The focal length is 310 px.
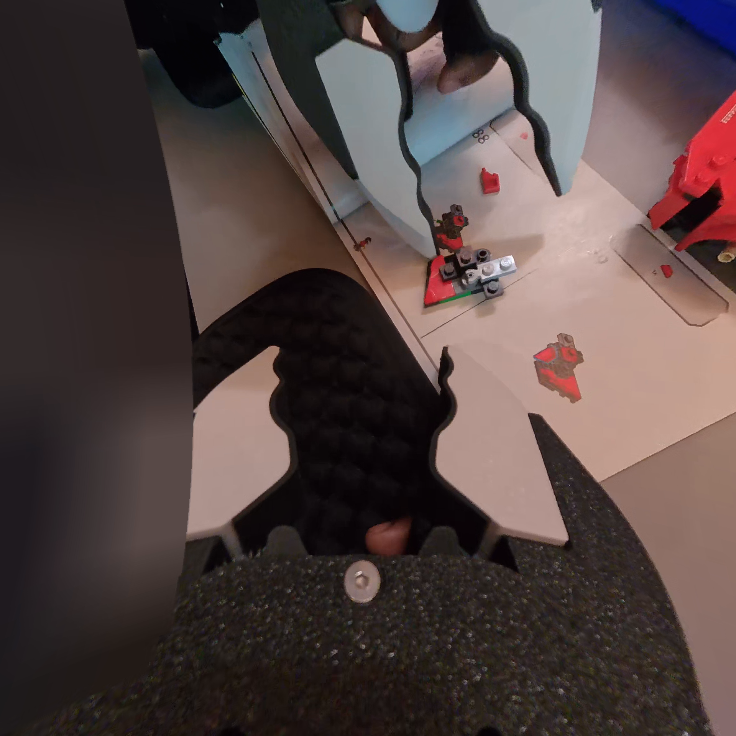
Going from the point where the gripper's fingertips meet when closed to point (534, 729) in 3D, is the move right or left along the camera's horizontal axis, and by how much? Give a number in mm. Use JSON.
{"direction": "right", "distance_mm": 22}

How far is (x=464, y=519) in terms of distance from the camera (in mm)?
67

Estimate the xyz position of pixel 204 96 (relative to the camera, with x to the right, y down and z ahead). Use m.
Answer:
(-0.128, -0.213, 0.242)

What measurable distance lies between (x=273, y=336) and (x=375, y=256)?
0.241ft

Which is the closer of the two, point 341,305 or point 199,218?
point 341,305

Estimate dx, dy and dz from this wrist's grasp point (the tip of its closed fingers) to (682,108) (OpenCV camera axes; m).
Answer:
(0.158, -0.120, 0.010)

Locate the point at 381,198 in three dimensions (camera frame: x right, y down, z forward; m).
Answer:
(0.006, -0.077, 0.141)

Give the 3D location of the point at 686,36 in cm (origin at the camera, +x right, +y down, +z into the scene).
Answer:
(16.7, -17.4, 16.2)

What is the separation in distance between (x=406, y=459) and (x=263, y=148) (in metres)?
0.235

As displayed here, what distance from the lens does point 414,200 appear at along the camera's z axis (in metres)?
0.139

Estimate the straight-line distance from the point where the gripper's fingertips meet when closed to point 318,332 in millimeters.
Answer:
28

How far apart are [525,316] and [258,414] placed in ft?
0.425

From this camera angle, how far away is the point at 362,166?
0.435ft

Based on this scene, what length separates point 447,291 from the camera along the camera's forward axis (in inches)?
6.21

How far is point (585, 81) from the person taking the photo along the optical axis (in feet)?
0.351

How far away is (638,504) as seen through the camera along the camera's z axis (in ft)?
0.402

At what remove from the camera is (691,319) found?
0.132m

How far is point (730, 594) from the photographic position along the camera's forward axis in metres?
0.110

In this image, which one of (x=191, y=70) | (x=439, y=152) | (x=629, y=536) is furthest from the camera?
(x=191, y=70)

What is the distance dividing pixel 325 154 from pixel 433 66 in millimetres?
76

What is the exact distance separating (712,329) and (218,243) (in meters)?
0.270

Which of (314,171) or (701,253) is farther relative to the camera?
(314,171)

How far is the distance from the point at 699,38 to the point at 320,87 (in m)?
0.205

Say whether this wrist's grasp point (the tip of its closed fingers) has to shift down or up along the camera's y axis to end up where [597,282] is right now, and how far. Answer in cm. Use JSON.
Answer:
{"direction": "up", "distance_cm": 3.0}

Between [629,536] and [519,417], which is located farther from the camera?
[519,417]

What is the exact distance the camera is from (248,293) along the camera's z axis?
0.641 ft

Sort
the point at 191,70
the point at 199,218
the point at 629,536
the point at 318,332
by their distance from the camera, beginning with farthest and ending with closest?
the point at 191,70 → the point at 199,218 → the point at 318,332 → the point at 629,536
